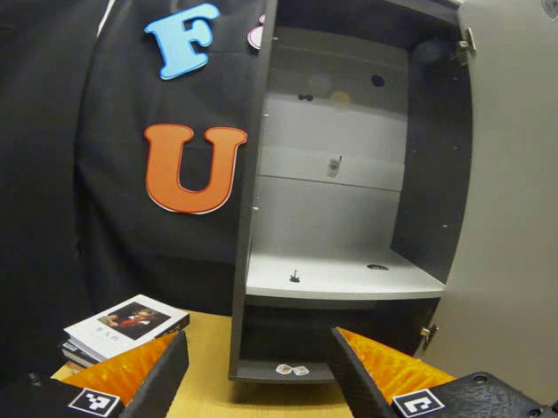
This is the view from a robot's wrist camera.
Along the viewing direction, how far away is the point at [165, 68]? I need it in centimetres. about 75.1 centimetres
I'm trying to figure out how much farther back the point at [212, 15] is than the point at [96, 376]. Any idea? I need it in centimetres. about 65.6 centimetres
Depth of the point at [149, 207] minus depth of the point at [492, 326]? I need it in centimetres. about 51.0 centimetres
Work out how far the point at [36, 325] is from the camera's viewpoint. I need it in centimetres. about 57.3 centimetres
Give me the direct distance from the point at [36, 325] to the point at [212, 15]. I need it in centimetres. about 128.8 centimetres
Does the gap between the lens and the point at [52, 133] exceed 150 centimetres? no
Based on this photo, what's the distance between the point at [52, 133] and the point at [149, 207]? I need it in centimetres. about 40.0 centimetres
Find the distance between the point at [96, 376] and the point at [165, 68]. I need it in centimetres. about 93.5 centimetres
